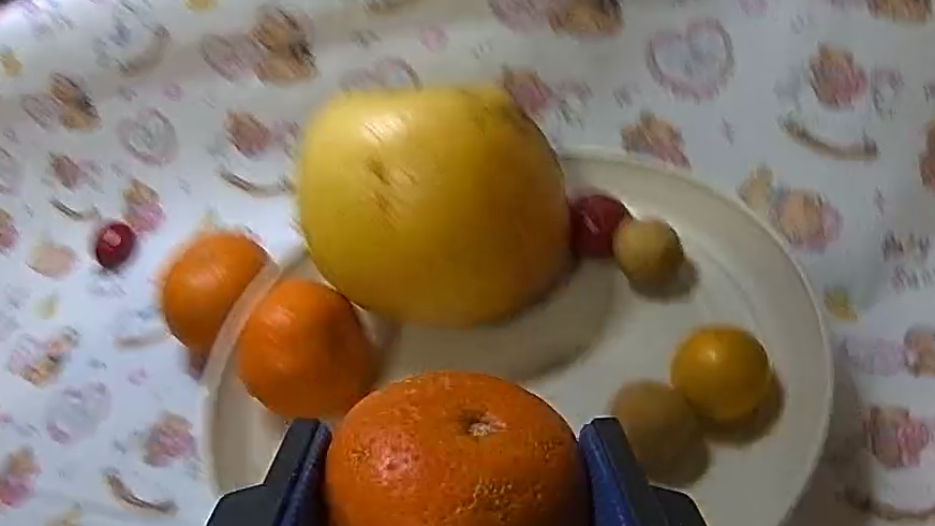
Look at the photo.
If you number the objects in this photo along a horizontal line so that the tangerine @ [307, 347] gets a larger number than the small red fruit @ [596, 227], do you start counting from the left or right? right
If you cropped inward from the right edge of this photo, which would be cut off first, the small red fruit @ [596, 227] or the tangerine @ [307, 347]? the small red fruit
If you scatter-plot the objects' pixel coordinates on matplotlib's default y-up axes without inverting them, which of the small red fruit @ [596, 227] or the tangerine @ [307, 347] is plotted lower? the small red fruit
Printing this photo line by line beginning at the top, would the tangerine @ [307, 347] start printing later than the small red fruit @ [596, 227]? yes
